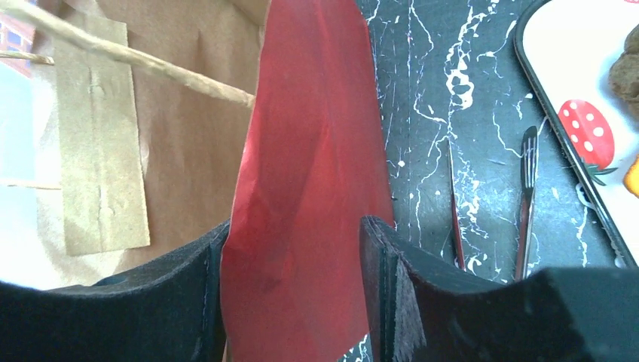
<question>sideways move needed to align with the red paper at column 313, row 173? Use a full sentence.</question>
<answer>The horizontal offset in the image from the tool tip to the red paper at column 313, row 173 is 0.006 m to the right.</answer>
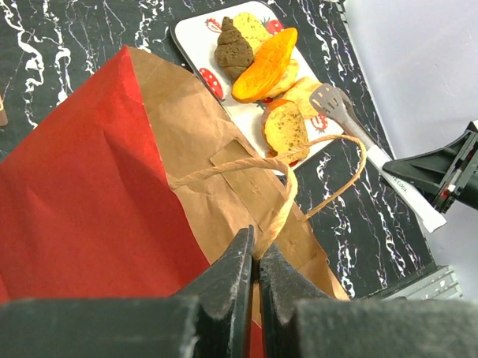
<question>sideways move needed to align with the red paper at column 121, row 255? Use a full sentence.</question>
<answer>The horizontal offset in the image from the tool tip to the red paper at column 121, row 255 is 0.088 m to the left.</answer>
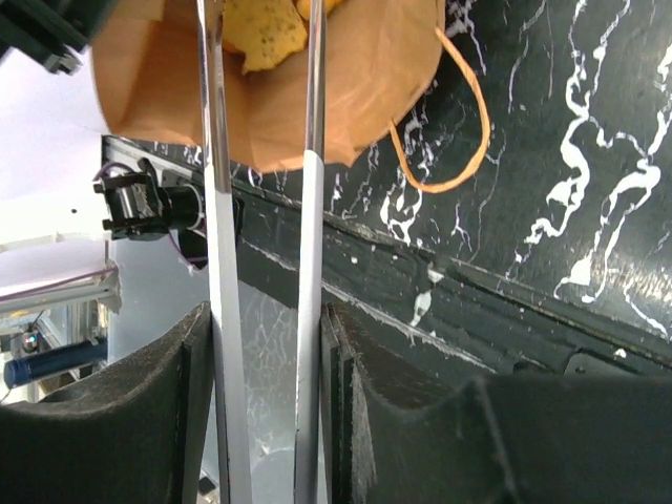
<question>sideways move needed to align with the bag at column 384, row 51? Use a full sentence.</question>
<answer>The horizontal offset in the image from the tool tip to the bag at column 384, row 51 is 0.085 m to the right.</answer>
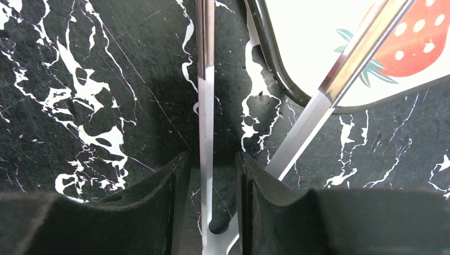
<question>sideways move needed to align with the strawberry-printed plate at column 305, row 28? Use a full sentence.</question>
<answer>The horizontal offset in the image from the tool tip to the strawberry-printed plate at column 305, row 28 is 0.049 m to the right.</answer>
